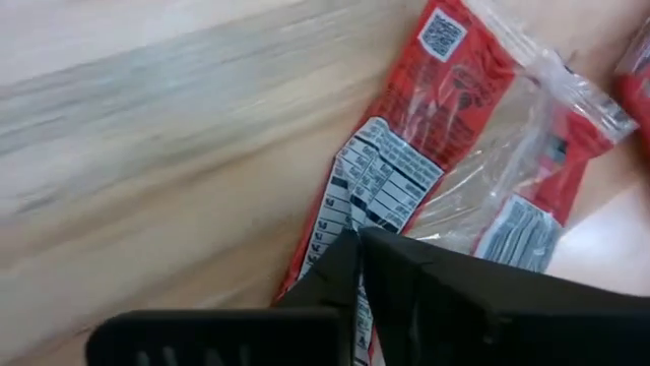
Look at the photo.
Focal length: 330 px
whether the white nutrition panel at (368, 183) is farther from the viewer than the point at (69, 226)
yes
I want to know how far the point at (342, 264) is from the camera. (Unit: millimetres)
roughly 77 mm
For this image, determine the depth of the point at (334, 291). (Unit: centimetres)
roughly 6.4 cm
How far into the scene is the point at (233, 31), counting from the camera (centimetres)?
roughly 9.3 cm
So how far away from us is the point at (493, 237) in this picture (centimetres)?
roughly 13.0 cm
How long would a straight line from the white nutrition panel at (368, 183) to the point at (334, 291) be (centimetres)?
roughly 5.4 cm
